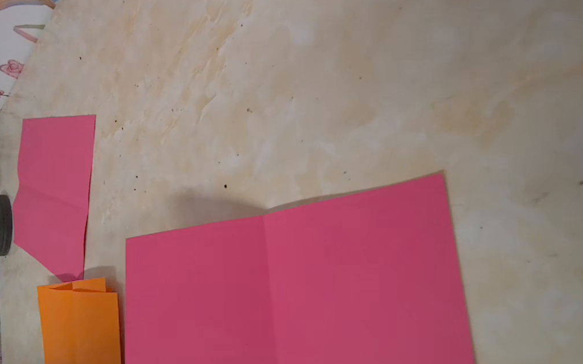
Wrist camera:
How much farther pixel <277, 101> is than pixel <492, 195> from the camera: 0.073 m.
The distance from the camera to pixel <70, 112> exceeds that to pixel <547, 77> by 0.284 m.
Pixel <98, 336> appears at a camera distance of 0.364 m.
